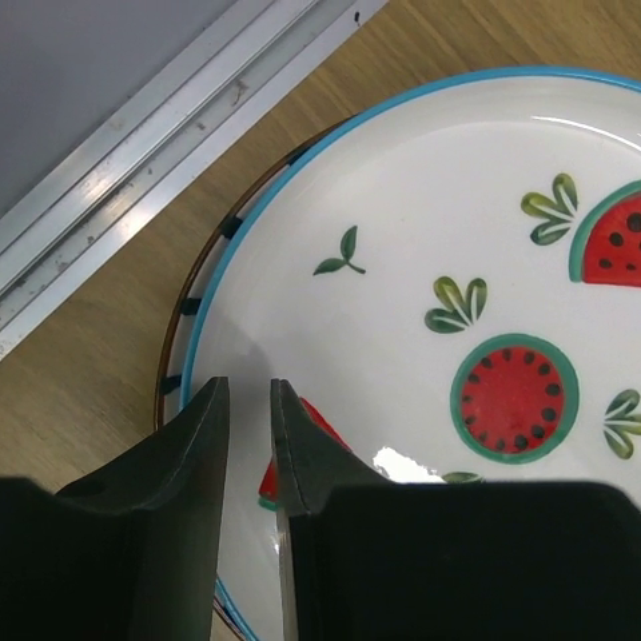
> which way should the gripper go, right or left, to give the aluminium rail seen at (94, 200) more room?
Right
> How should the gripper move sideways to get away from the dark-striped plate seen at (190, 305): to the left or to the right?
Right
